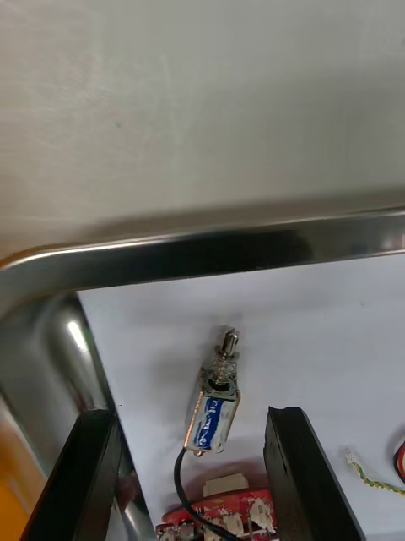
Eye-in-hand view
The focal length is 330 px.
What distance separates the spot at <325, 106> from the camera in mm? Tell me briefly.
92 millimeters.
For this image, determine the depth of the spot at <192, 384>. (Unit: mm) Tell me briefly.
Approximately 135 millimeters.
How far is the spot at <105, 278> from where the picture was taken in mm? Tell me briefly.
Roughly 79 millimeters.
